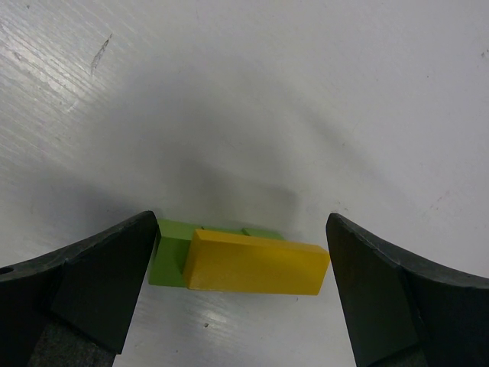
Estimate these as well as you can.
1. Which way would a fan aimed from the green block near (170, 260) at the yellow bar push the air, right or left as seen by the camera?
right
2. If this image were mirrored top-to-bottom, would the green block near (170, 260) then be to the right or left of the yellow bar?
left
